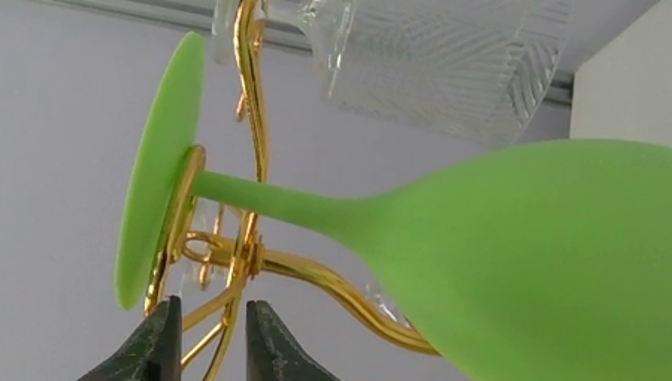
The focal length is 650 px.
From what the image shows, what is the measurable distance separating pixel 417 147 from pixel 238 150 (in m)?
0.206

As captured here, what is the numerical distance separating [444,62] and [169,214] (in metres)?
0.118

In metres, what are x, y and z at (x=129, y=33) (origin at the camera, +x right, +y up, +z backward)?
(-0.242, 0.183, -0.734)

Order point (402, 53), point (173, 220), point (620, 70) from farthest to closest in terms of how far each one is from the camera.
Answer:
point (620, 70), point (402, 53), point (173, 220)

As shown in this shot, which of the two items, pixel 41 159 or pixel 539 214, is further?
pixel 41 159

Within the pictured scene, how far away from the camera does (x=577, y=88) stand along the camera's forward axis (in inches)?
29.15

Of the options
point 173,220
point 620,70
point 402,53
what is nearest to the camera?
point 173,220

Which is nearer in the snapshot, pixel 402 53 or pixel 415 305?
pixel 415 305

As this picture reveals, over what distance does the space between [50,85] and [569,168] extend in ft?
2.184

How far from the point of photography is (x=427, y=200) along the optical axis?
0.170 meters

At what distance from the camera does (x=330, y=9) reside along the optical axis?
0.231 meters

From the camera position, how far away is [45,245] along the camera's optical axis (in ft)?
2.148

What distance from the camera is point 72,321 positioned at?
0.640 meters

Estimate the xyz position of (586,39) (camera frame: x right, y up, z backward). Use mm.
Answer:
(251, 153, -717)

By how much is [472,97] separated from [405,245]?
0.286 ft

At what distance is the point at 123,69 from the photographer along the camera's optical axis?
28.42 inches

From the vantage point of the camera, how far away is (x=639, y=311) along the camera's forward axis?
0.502ft

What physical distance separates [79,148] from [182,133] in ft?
1.933

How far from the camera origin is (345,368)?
0.690 metres

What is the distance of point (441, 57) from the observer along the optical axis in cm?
22.8

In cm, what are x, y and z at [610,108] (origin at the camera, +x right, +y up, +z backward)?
(25.4, 7.6, -66.2)

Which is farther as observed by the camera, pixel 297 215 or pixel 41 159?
pixel 41 159

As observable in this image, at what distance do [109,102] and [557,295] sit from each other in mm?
646
